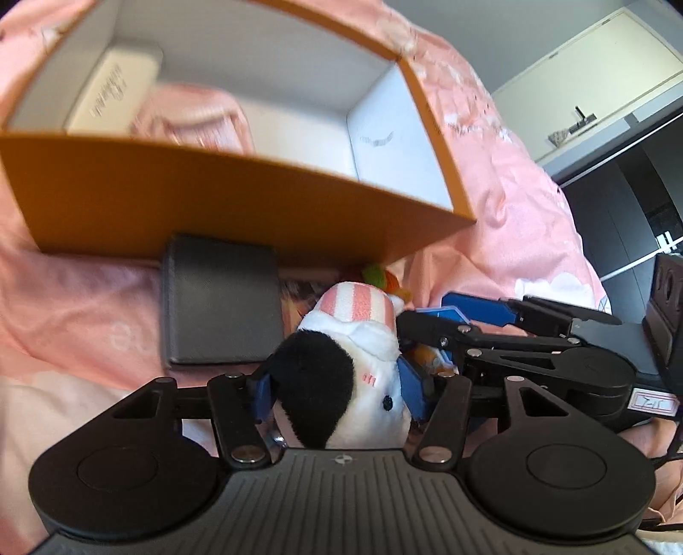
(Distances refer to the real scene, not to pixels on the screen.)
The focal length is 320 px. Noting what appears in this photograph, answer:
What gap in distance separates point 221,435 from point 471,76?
154.2cm

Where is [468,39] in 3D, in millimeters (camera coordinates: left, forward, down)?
(-908, 1644, -1758)

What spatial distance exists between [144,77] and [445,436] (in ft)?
1.027

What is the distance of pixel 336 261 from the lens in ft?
0.838

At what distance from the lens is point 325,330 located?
5.80 inches

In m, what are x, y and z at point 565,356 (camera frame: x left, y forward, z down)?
(-0.107, 0.122, 0.035)

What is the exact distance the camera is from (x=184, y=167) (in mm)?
115

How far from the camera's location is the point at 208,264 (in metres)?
0.170

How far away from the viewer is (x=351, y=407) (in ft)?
0.392

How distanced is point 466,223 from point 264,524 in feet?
0.755

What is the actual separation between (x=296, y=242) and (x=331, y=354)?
101 millimetres

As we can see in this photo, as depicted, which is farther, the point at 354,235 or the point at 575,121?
the point at 575,121

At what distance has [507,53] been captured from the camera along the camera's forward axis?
1.708 metres

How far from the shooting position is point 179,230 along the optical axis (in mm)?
159

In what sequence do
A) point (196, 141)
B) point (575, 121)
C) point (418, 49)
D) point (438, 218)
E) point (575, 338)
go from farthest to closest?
point (575, 121)
point (418, 49)
point (438, 218)
point (196, 141)
point (575, 338)

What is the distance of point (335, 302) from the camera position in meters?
0.166

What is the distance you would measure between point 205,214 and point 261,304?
6.4cm

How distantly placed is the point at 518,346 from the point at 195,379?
0.565 feet

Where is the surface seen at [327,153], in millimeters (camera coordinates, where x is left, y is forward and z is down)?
(16, 323, -141)

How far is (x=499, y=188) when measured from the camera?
36.9 centimetres

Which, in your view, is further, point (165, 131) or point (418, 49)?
point (418, 49)

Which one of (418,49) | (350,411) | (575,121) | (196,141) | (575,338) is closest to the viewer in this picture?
(350,411)

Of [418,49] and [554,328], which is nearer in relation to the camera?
[554,328]
